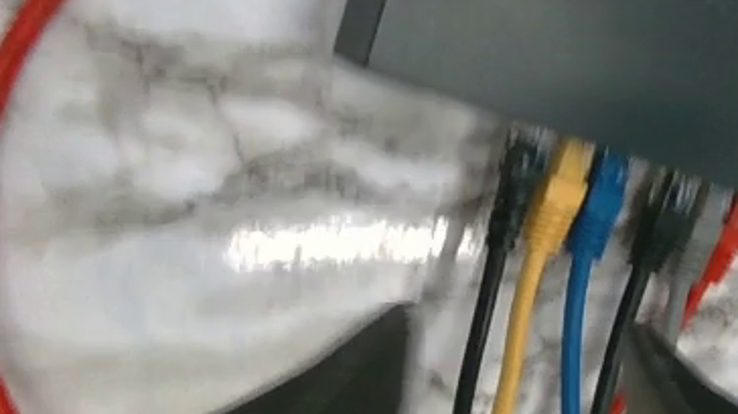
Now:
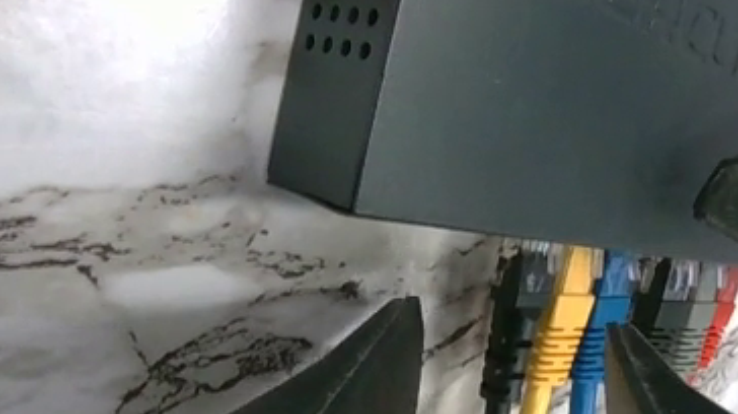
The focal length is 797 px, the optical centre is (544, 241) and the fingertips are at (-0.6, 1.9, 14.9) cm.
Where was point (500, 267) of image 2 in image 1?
[505, 149]
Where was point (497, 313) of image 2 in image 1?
[501, 183]
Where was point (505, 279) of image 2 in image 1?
[507, 157]
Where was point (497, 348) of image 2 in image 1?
[498, 207]
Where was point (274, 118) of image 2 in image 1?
[342, 12]
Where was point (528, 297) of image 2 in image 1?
[523, 171]
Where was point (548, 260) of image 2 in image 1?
[539, 144]
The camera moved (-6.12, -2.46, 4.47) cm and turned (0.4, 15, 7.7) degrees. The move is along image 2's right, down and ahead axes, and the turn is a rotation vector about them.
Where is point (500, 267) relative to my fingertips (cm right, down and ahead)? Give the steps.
Match in image 1: (505, 149)
Lens distortion: small
Without the rotation = (505, 149) rotated by (-0.4, -15, -7.7) degrees = (276, 171)
Shift in x = 276 - 500 = -224 px
Pixels from centre = 276 - 544 = -268 px
Depth = (focal length × move right - pixels from centre × move ahead) / shift = (797 × (-6.12) - (-268) × 4.47) / (-224) = (-4877.64 - (-1197.96)) / (-224) = -3679.68 / (-224) = 16.4 cm
Right of the camera = (x - centre x) × depth / focal length = (500 - 544) × 16.4 / 797 = -0.9 cm
Down from the camera = (y - centre y) × depth / focal length = (267 - 241) × 16.4 / 797 = 0.5 cm
Offset = (right, down, depth) - fingertips = (-0.9, 0.5, 16.4) - (-0.6, 1.9, 14.9) = (-0.3, -1.4, 1.5) cm
Between the fingers? no
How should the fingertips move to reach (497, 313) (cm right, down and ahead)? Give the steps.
Match in image 1: (501, 183)
Lens distortion: small
Without the rotation = (501, 183) rotated by (-0.4, -15, -7.7) degrees = (277, 207)
Shift in x = 277 - 497 = -220 px
Pixels from centre = 277 - 544 = -267 px
Depth = (focal length × move right - pixels from centre × move ahead) / shift = (797 × (-6.12) - (-267) × 4.47) / (-220) = (-4877.64 - (-1193.49)) / (-220) = -3684.15 / (-220) = 16.7 cm
Right of the camera = (x - centre x) × depth / focal length = (497 - 544) × 16.7 / 797 = -1.0 cm
Down from the camera = (y - centre y) × depth / focal length = (313 - 241) × 16.7 / 797 = 1.5 cm
Offset = (right, down, depth) - fingertips = (-1.0, 1.5, 16.7) - (-0.6, 1.9, 14.9) = (-0.4, -0.4, 1.8) cm
Between the fingers? maybe
